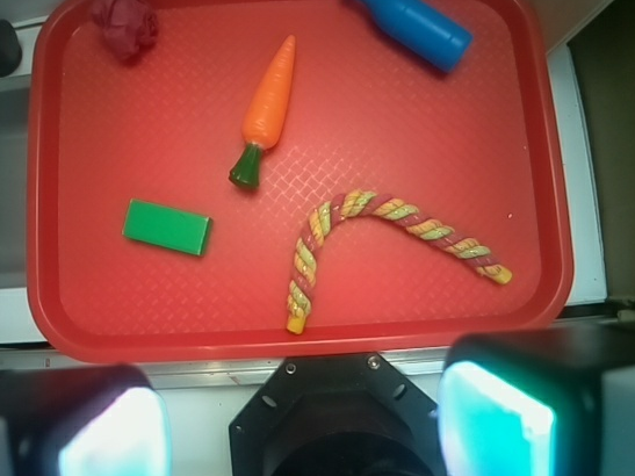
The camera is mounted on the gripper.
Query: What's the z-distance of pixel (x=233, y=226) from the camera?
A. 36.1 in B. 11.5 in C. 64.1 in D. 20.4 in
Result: B.
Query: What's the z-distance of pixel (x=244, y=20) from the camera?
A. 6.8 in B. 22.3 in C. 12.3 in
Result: C.
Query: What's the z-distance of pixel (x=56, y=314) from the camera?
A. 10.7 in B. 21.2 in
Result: A.
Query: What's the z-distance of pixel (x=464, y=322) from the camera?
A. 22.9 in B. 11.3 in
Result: B.
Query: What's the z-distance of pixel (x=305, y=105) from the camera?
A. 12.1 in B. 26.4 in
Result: A.
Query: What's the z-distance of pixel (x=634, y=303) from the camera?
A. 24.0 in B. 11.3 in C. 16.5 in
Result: B.
